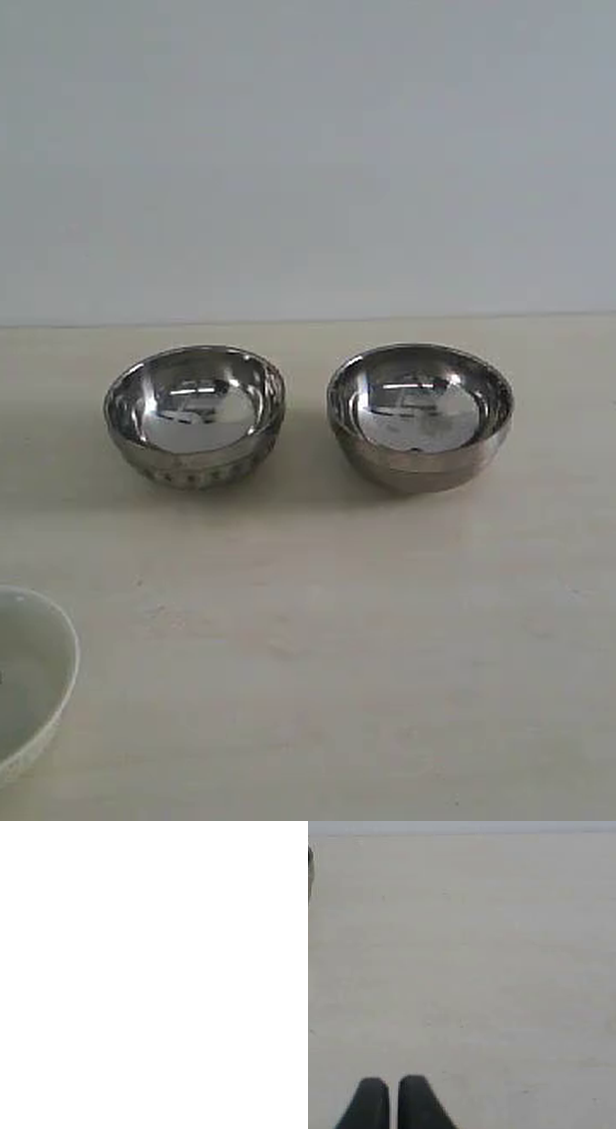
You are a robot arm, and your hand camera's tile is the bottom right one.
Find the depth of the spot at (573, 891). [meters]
0.551 m from the camera.
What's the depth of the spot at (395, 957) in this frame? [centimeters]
It's roughly 45.3 cm from the lens.
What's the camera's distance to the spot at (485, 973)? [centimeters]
It's about 44.0 cm away.
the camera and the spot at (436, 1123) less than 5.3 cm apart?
no
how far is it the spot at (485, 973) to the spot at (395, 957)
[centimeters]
Approximately 7.7 cm.
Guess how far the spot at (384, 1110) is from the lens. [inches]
It's roughly 4.0 in from the lens.
